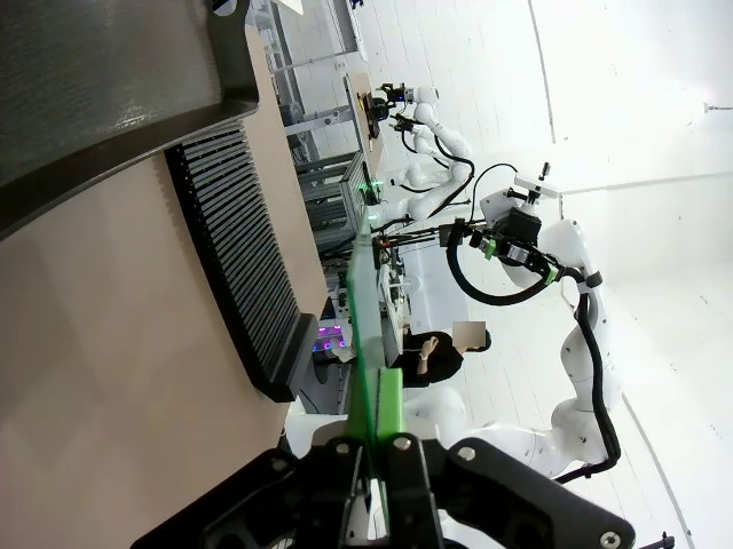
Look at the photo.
Input: Let me know the depth of point (418,40). Roughly is fine.
Output: 3.6m
Input: Camera-to-point (630,307) range? Roughly is fine.
Output: 4.2m
Input: What's the depth of point (368,136) in this frame? Roughly is fine.
Output: 2.3m
Input: Which is closest to the camera between point (424,482) and point (102,490)?
Output: Point (424,482)
Input: How much distance lies between point (368,136) and point (102,490), point to point? Roughly is fine.
Output: 2.3m
Input: the depth at point (592,485)? Roughly is fine.
Output: 2.5m
